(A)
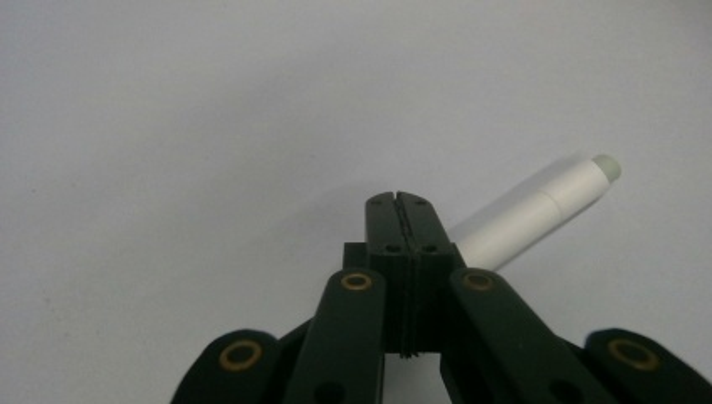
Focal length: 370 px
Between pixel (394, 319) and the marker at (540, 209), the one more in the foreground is pixel (394, 319).
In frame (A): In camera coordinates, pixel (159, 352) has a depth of 110 millimetres.
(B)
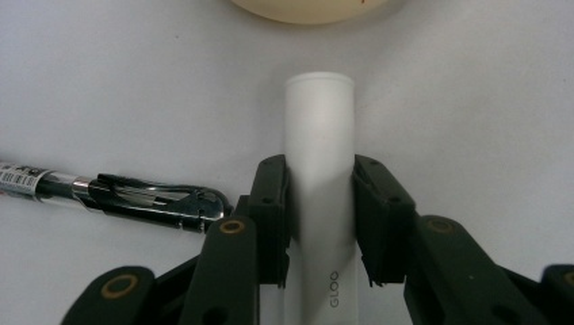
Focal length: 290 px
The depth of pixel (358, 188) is 82 millimetres.
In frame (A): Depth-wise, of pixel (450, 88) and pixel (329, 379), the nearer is pixel (329, 379).
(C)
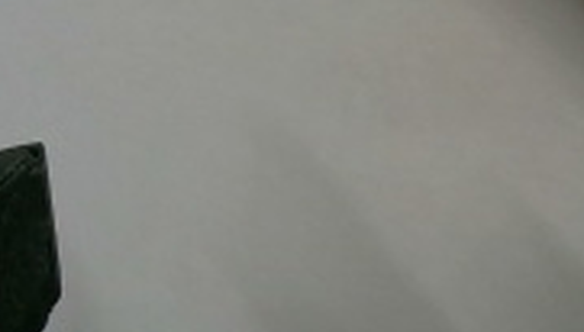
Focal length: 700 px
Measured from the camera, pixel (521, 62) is 149 millimetres away.
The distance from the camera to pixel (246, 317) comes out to 134 millimetres.
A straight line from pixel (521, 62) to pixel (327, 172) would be 48 millimetres long.
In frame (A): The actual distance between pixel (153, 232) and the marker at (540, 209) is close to 129 millimetres.
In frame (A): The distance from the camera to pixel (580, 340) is 111 millimetres.
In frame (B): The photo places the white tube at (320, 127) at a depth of 79 millimetres.
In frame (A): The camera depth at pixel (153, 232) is 123 millimetres.
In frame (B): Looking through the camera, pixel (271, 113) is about 115 millimetres away.
